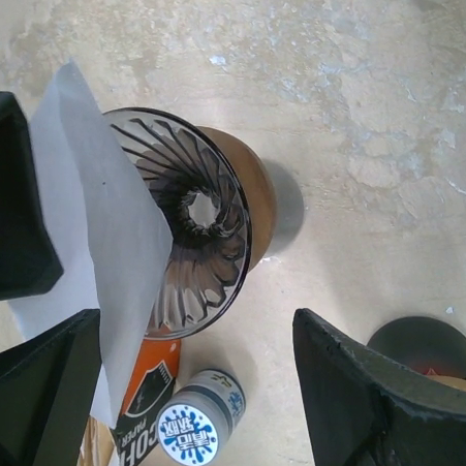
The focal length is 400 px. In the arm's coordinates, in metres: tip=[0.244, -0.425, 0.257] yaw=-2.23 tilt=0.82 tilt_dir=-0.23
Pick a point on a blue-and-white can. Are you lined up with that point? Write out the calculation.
Blue-and-white can: at (199, 417)
Going straight down, the gripper lands at: (229, 300)
Gap right in the picture ≈ -0.080 m
Gap up in the picture ≈ -0.140 m
Picture right, in the arm's axes = (cos(yaw), sin(yaw)) = (cos(-2.23), sin(-2.23)) = (-0.612, -0.790)
Picture up, in the arm's axes = (-sin(yaw), cos(yaw)) = (0.790, -0.612)
Move = gap right × picture right + gap up × picture up = -0.080 × (-0.612, -0.790) + (-0.140) × (0.790, -0.612) = (-0.062, 0.149) m
New position = tip + move = (0.244, -0.425) + (-0.062, 0.149) = (0.182, -0.276) m
Length of the move = √((-0.062)² + 0.149²) = 0.161 m
Lined up (within 0.02 m)? 0.161 ≥ 0.02, so no
